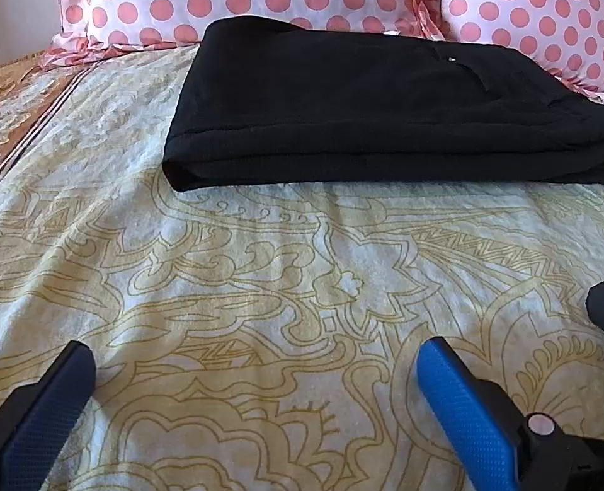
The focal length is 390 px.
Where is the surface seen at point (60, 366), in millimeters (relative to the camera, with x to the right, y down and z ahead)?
(-61, 32, 82)

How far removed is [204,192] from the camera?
175 mm

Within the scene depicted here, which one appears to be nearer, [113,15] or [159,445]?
[159,445]

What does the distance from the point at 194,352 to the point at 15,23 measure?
2.226 feet

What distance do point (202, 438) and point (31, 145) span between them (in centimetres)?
23.0

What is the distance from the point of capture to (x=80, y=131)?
8.85 inches

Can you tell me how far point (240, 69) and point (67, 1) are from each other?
0.387 m

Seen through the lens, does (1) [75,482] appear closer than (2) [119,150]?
Yes

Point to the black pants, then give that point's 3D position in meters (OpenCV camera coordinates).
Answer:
(386, 117), at (0.044, -0.065, 0.189)

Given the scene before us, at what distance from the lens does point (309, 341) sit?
0.388 ft

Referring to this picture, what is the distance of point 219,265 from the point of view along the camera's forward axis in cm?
14.0

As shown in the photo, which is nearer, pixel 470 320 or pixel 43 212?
pixel 470 320

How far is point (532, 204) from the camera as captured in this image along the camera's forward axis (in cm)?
18.8

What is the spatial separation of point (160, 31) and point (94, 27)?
9.6 centimetres

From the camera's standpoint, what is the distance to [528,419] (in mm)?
67

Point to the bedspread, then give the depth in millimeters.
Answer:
(260, 281), 136 millimeters

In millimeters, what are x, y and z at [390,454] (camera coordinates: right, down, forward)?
(25, 56, 92)

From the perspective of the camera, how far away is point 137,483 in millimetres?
79

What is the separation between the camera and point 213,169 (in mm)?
171
